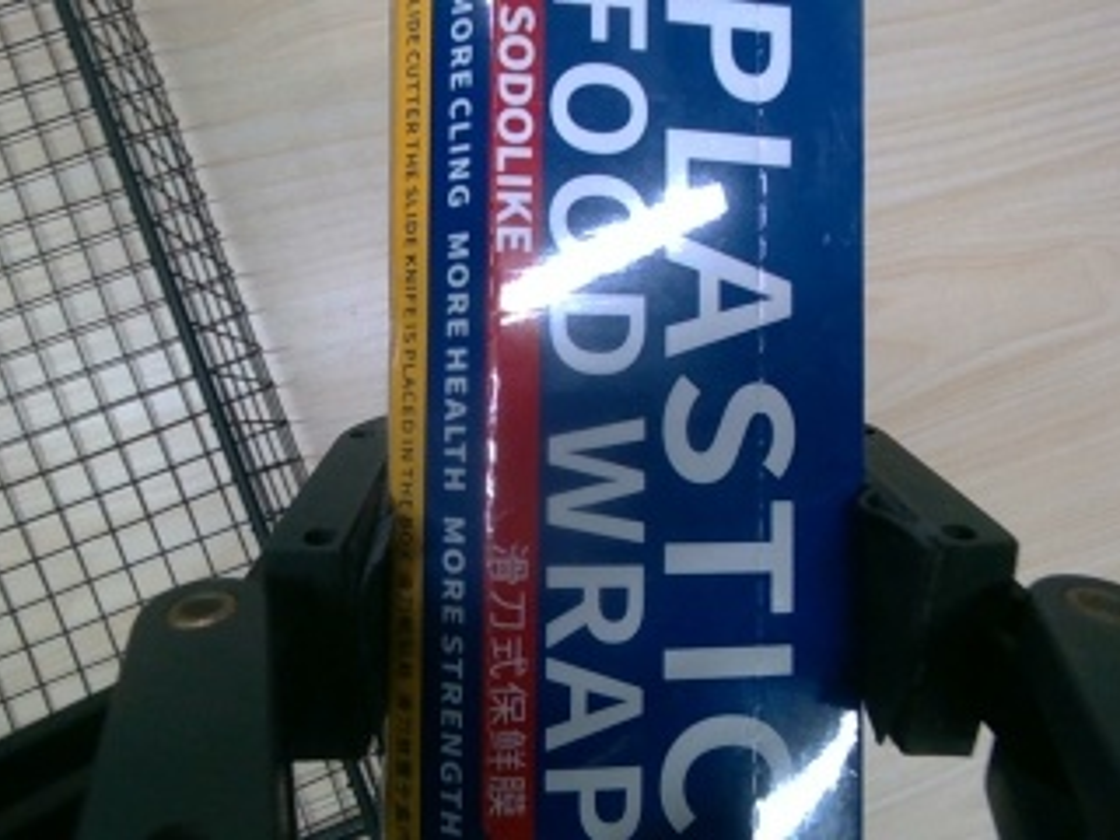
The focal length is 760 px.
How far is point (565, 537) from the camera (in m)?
0.08
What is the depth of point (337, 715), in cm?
7.5
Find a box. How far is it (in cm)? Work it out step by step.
Position in the image: (628, 446)
Endpoints: (393, 417), (859, 421)
Span in pixels = √((859 − 393)² + (421 − 417)²) = 466 px
Actual span ≈ 5.1 cm
Depth = focal length × actual span / span in pixels = 760 × 5.1 / 466 = 8.3 cm
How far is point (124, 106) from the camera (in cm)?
24.2
